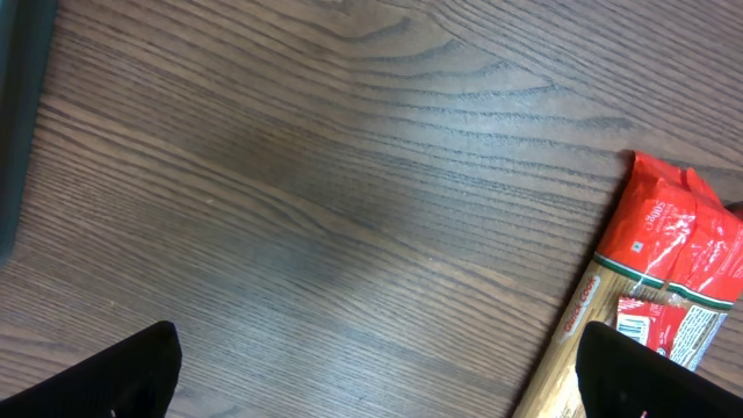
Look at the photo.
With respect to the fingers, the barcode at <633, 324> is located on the right.
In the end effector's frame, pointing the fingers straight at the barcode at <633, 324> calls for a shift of 14.9 centimetres to the right and 8.0 centimetres down.
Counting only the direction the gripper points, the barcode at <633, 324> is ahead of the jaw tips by 9.2 centimetres.
